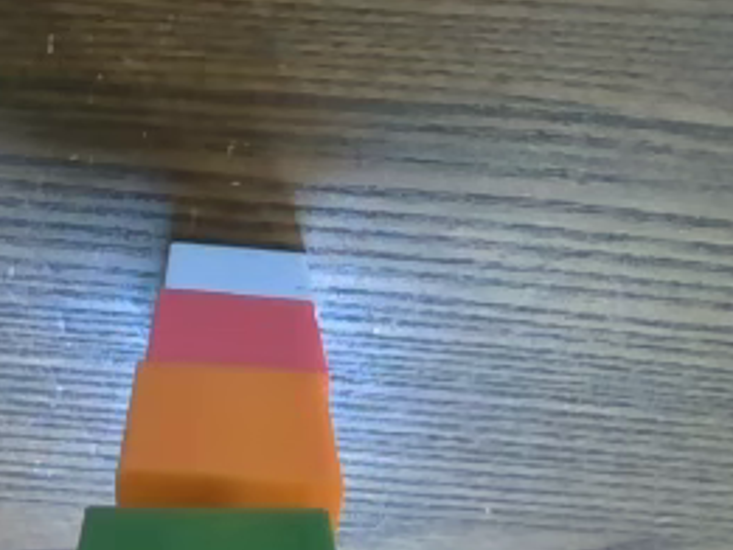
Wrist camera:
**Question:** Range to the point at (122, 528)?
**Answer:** Close to 8.8 cm.

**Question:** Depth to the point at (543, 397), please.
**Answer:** The point at (543, 397) sits about 19.3 cm away.

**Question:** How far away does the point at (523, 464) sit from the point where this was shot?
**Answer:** It's 19.9 cm away.

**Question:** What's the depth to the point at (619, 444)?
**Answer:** Roughly 20.0 cm.

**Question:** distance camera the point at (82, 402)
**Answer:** I'd estimate 17.9 cm.

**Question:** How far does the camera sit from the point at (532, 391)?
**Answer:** Roughly 19.3 cm from the viewpoint.

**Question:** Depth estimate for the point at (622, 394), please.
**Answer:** 19.6 cm.

